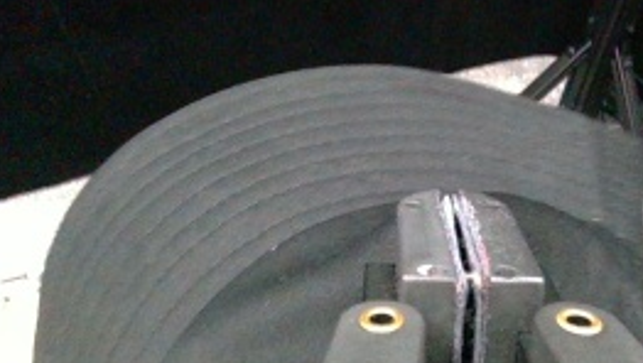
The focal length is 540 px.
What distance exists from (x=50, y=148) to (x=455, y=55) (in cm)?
91.0

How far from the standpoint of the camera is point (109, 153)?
118.5 cm

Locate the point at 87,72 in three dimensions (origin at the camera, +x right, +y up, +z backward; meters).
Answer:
(-0.420, 0.198, -1.038)

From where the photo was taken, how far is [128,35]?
101.3cm

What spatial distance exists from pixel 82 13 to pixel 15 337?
68.3 centimetres

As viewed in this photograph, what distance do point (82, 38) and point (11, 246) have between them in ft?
1.405

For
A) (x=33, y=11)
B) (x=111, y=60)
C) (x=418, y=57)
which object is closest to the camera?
(x=33, y=11)

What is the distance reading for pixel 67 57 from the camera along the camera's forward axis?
1008mm

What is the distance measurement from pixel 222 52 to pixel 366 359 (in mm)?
1085

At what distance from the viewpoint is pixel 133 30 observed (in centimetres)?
101.0

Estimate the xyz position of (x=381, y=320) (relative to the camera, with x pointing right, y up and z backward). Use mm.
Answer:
(8, -19, -71)

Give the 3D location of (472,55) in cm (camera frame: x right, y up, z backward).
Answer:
(38.2, 31.9, -131.3)

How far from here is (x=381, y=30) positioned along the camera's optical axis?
1176 mm

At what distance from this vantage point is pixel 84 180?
1209 mm

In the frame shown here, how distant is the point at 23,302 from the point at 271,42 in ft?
2.539

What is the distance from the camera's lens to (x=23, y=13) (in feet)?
3.067

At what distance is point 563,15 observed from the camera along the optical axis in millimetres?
1297

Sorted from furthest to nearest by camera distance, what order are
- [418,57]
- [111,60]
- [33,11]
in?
[418,57]
[111,60]
[33,11]

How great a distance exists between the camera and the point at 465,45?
128.2cm

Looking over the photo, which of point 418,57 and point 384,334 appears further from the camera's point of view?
point 418,57

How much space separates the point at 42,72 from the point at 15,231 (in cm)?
32.9

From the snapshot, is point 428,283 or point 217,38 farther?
point 217,38

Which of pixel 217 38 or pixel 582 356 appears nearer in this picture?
pixel 582 356
